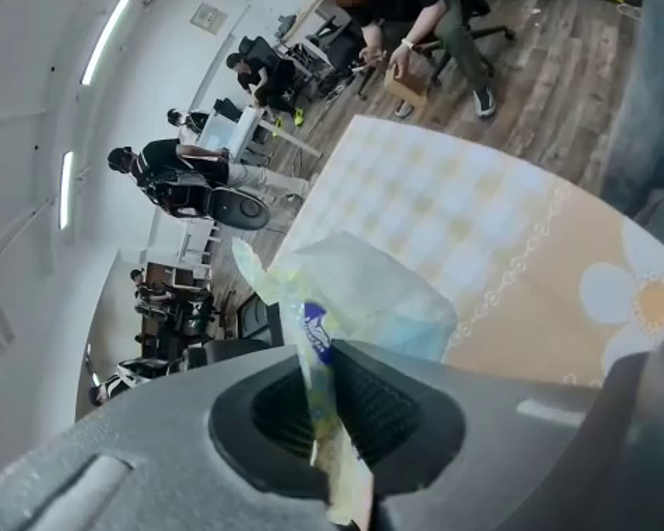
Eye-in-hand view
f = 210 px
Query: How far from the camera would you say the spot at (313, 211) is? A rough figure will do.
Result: 0.5 m.
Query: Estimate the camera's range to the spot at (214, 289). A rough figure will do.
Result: 3.9 m.
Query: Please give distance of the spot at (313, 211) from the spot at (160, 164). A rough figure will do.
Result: 1.3 m.
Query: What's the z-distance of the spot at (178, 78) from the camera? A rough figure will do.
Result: 2.4 m.
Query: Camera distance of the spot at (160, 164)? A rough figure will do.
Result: 1.0 m.
